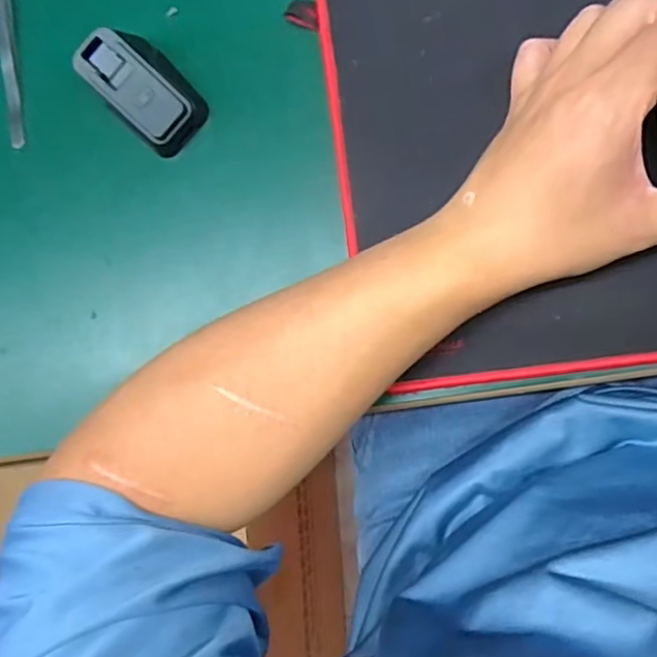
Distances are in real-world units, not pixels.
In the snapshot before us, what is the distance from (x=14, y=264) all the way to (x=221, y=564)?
23.7 centimetres

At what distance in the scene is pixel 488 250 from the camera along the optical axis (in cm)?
29.2

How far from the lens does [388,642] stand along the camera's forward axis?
31.8 cm

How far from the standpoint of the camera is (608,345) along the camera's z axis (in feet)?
1.103

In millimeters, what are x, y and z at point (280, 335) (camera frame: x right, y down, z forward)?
(-22, 3, 314)

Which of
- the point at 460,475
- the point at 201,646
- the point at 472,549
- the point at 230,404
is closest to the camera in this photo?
the point at 201,646

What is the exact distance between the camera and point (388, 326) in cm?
30.6

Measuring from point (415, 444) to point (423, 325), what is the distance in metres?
0.197

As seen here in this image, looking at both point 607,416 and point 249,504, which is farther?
point 607,416

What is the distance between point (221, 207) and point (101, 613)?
22.7cm

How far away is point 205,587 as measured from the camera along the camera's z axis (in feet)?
0.994

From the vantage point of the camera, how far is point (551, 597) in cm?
31.2

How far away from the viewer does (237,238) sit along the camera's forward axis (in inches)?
15.52

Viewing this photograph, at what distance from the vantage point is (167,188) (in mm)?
400

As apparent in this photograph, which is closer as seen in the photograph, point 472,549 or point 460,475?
point 472,549

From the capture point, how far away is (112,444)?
1.032ft

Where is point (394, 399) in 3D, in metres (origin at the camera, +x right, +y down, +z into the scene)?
(0.037, 0.040, 0.363)

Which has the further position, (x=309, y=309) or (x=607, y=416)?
(x=607, y=416)

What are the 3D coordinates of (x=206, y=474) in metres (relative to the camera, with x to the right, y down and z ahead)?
(-0.058, 0.070, 0.316)

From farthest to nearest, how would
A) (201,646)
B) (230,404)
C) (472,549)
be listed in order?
1. (472,549)
2. (230,404)
3. (201,646)

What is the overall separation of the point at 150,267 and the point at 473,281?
0.207m

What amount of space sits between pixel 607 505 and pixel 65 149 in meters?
0.387

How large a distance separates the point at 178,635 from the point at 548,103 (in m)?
0.280
